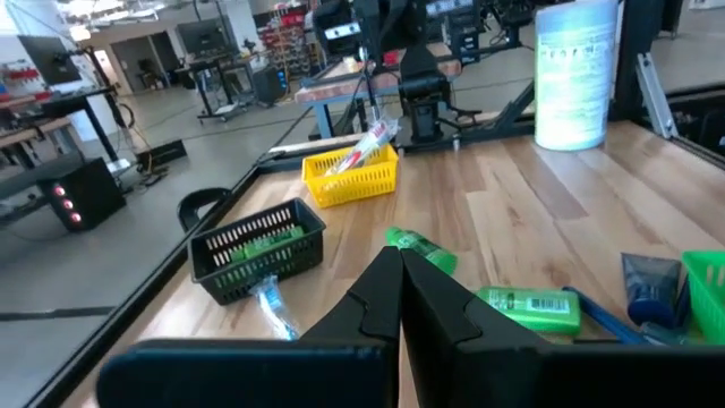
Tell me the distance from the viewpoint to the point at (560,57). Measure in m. 0.538m.
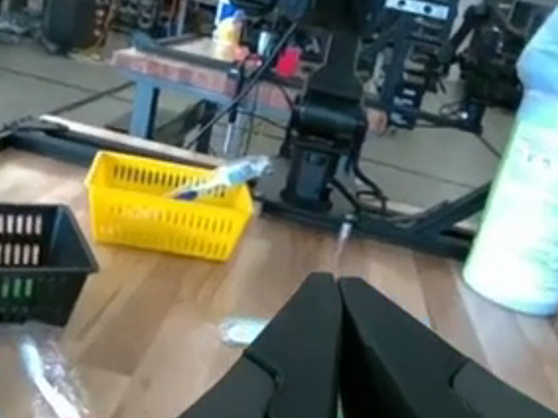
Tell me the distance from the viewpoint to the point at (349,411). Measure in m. 0.088m.
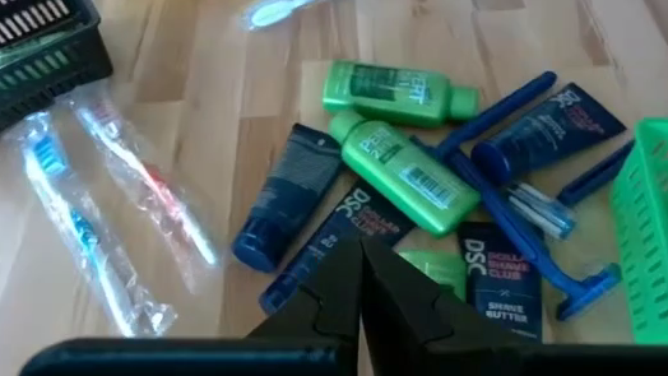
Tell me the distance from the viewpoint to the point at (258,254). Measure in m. 0.218m.
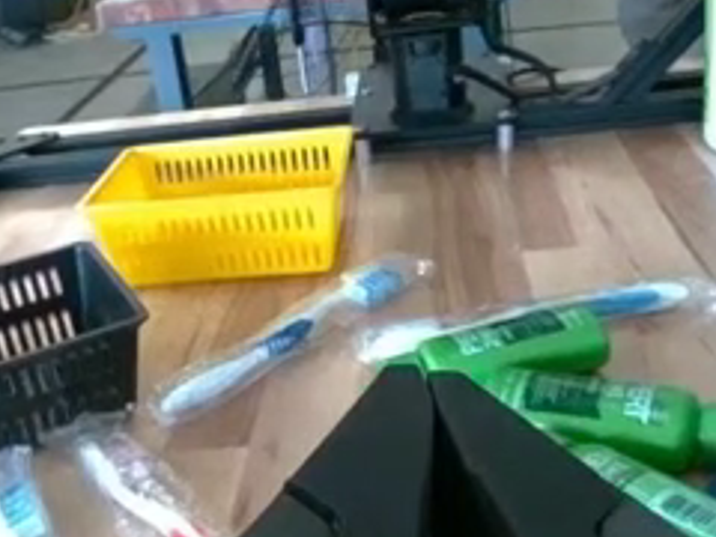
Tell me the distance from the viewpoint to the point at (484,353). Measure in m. 0.413m.
